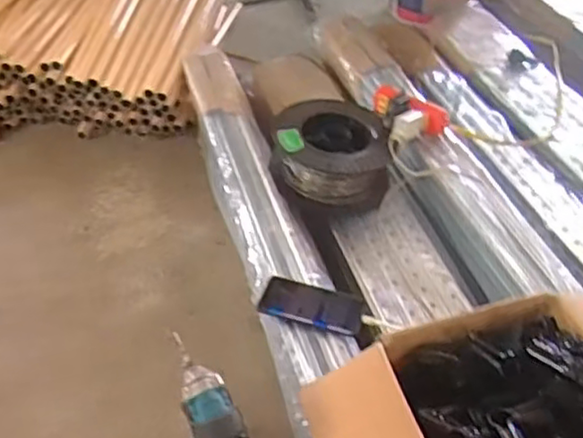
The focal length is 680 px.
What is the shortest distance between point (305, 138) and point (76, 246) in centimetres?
53.9

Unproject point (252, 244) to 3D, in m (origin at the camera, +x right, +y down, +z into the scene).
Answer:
(-0.066, 0.043, 1.167)

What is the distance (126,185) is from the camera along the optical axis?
1522mm

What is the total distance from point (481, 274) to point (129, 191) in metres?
0.783

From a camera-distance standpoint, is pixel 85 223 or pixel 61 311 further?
pixel 85 223

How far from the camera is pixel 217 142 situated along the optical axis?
4.497 ft

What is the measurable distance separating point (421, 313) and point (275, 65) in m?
0.833

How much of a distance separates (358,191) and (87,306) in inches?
22.30

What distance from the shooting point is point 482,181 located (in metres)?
1.230

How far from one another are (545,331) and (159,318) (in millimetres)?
652

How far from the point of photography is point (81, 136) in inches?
63.82

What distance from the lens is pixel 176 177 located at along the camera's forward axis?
1521 millimetres

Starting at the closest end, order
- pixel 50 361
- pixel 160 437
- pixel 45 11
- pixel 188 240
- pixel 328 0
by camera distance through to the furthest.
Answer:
pixel 160 437 < pixel 50 361 < pixel 188 240 < pixel 45 11 < pixel 328 0

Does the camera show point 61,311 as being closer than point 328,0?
Yes

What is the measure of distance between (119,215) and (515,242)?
820 mm

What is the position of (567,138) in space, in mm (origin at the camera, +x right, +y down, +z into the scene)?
(597, -174, 1465)

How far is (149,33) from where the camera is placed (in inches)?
66.50

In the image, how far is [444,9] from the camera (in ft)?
5.974

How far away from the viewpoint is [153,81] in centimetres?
153.6

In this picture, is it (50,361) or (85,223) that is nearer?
(50,361)

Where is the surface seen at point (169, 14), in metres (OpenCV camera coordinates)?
(-0.312, -0.523, 1.747)

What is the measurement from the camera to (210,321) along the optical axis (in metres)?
1.235

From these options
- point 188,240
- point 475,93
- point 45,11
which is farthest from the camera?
point 45,11
